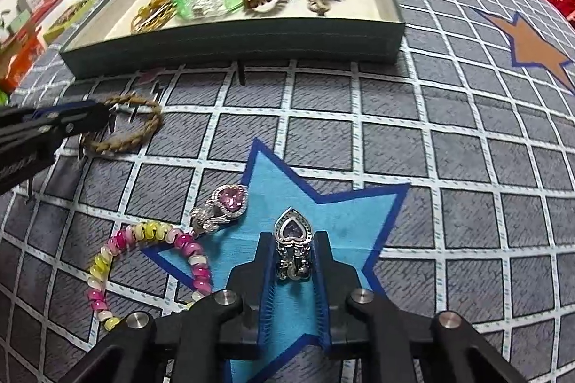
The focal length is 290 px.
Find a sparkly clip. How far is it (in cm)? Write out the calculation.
Position in the image: (226, 204)
Endpoints: (211, 193), (228, 223)
Apparent size = √((228 − 211)² + (223 − 193)²) = 34 px
Real size ≈ 1.7 cm
Distance from the camera = focal length × real size / apparent size = 290 × 1.7 / 34 = 14.5 cm
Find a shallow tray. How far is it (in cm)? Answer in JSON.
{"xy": [362, 27], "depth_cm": 16.7}
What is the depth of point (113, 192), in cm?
15.1
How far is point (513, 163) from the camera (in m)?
0.147
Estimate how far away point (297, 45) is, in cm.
18.5
